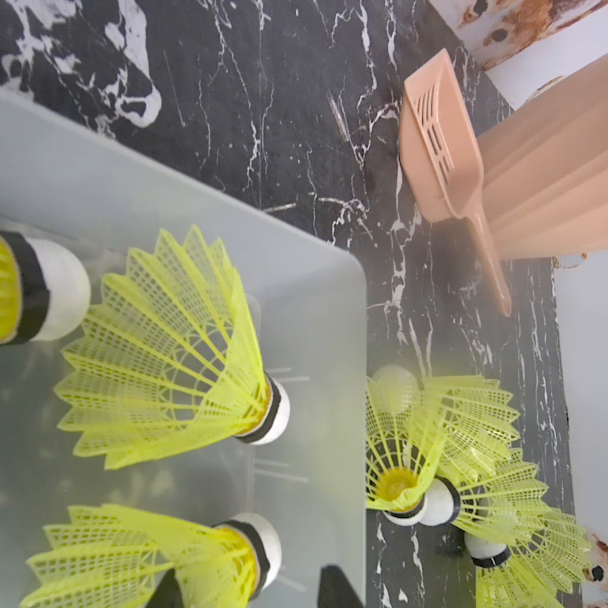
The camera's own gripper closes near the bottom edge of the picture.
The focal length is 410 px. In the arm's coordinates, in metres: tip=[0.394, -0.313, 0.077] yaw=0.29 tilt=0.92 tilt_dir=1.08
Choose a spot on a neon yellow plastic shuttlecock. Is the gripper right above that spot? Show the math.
Neon yellow plastic shuttlecock: pixel (105, 562)
Spot straight below the gripper: (199, 562)
Error right in the image ≈ -0.013 m
Error up in the image ≈ -0.005 m
Image right, in the arm's axes = (cos(yaw), sin(yaw)) = (cos(0.29), sin(0.29)) = (0.958, 0.286)
Image up, in the arm's axes = (-sin(yaw), cos(yaw)) = (-0.286, 0.958)
Move = error right × image right + error up × image up = -0.013 × (0.958, 0.286) + (-0.005) × (-0.286, 0.958) = (-0.011, -0.009) m
New position = tip + move = (0.394, -0.313) + (-0.011, -0.009) = (0.383, -0.322) m
Distance to move = √((-0.011)² + (-0.009)²) = 0.014 m
Lined up (within 0.02 m)? 0.014 < 0.02, so yes
